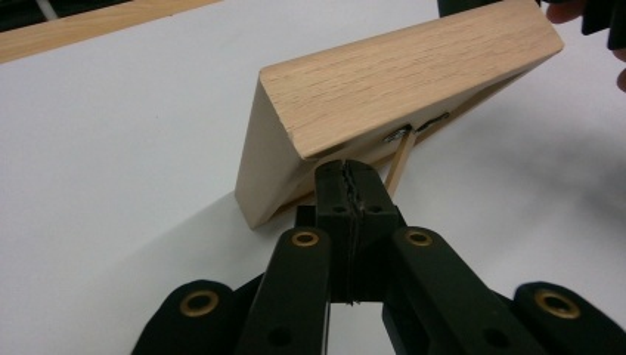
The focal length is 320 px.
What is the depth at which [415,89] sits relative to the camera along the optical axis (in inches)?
3.75

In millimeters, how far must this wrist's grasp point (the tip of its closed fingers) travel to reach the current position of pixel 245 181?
56

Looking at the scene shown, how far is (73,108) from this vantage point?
0.238 metres

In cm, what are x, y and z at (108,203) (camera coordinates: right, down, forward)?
(-12.4, 1.5, 19.2)

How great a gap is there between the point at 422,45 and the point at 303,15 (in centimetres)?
28.6

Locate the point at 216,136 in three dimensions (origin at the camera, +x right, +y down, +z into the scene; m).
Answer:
(-0.070, -0.030, 0.231)

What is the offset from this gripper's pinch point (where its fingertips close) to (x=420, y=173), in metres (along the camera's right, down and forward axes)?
(0.065, -0.010, 0.110)

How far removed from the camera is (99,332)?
5.91 inches

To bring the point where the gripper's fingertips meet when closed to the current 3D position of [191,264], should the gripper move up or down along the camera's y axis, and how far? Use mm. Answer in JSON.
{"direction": "down", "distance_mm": 39}

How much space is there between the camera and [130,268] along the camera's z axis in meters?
0.169

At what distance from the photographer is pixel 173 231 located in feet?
0.605

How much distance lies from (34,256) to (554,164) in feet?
1.118

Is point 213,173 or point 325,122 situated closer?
point 325,122

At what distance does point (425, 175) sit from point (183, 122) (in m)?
0.180

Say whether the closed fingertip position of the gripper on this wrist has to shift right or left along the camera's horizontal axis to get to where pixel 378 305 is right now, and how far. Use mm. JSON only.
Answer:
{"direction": "right", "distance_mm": 25}

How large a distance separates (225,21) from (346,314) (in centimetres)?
30.5

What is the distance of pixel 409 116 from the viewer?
9.7 centimetres

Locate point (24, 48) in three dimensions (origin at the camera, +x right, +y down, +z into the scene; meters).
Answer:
(-0.282, -0.126, 0.311)

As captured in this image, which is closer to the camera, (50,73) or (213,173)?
(213,173)

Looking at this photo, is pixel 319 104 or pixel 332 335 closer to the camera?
pixel 319 104

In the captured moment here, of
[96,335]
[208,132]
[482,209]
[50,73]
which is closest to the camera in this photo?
[96,335]

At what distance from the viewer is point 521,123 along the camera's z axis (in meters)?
0.265

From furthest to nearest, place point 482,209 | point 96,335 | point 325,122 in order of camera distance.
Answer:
point 482,209 → point 96,335 → point 325,122

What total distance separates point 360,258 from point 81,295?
0.158 metres

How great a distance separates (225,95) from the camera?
0.260 metres

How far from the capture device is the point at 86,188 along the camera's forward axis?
19.7 centimetres

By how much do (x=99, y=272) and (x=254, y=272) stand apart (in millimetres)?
81
